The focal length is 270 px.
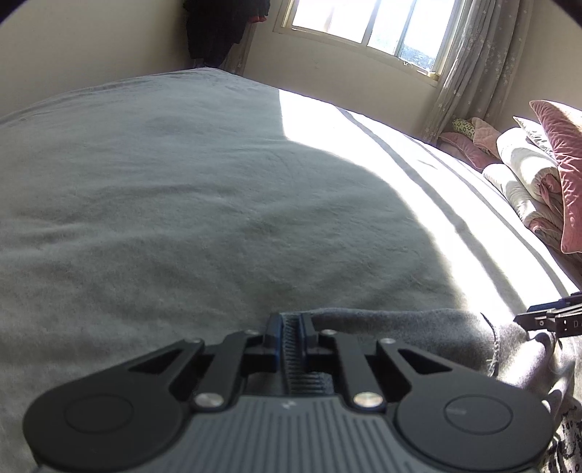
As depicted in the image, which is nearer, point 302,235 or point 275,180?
point 302,235

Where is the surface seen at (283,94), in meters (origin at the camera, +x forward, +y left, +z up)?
(0.978, 0.026, 0.665)

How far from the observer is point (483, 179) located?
3.416ft

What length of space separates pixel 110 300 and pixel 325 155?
403 millimetres

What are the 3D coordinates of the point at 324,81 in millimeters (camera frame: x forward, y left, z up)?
(1930, -293, 1470)

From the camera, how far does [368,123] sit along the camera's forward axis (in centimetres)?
98.3

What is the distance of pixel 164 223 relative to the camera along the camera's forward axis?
195mm

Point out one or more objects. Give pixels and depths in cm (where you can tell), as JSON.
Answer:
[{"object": "pink cushion", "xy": [567, 163]}, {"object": "curtain", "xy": [462, 73], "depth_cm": 144.9}, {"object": "window", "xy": [363, 26]}, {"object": "grey garment", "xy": [418, 327], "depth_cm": 16.6}, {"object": "grey bed cover", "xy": [163, 218], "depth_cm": 20.0}]

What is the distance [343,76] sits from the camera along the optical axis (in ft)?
6.171

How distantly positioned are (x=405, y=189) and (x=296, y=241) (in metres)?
0.306

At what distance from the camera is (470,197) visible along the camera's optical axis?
594 millimetres

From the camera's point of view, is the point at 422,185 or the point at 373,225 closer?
the point at 373,225

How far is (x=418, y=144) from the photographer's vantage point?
1.012m

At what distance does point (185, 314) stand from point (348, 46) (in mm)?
2441

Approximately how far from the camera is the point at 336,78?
189.8 centimetres

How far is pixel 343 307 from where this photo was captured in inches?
7.16

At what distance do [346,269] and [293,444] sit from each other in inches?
7.01

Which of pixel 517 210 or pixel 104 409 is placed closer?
pixel 104 409
